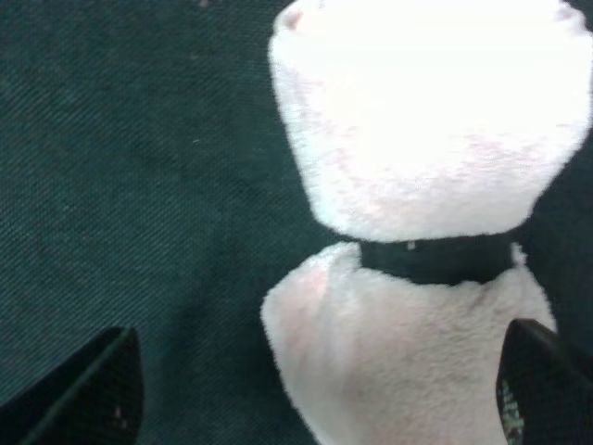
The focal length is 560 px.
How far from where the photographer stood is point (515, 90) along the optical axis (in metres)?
0.155

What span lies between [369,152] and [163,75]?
102mm

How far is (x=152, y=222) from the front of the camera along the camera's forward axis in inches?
9.21

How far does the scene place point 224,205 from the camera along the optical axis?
23.5cm

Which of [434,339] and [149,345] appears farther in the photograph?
[149,345]

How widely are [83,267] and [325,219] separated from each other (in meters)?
0.110

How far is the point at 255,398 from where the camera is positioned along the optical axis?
0.836ft

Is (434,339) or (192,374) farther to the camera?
(192,374)

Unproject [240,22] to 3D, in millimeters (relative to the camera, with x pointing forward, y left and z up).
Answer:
(221, 24, 79)

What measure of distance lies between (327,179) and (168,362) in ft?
0.397

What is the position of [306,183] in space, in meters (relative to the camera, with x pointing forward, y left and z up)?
(0.195, -0.002, 0.015)

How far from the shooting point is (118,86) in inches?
8.73

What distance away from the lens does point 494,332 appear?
0.178m

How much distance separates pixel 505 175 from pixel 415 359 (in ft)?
0.208

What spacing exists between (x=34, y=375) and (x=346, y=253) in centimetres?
14.4

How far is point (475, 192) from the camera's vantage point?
0.523ft

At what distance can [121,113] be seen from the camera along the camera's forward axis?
0.734 feet

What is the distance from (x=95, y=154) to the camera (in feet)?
0.742

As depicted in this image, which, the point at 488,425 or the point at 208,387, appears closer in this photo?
the point at 488,425

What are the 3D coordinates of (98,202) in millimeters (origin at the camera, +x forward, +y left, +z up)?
(230, 83, 9)

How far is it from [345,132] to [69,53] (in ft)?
0.397
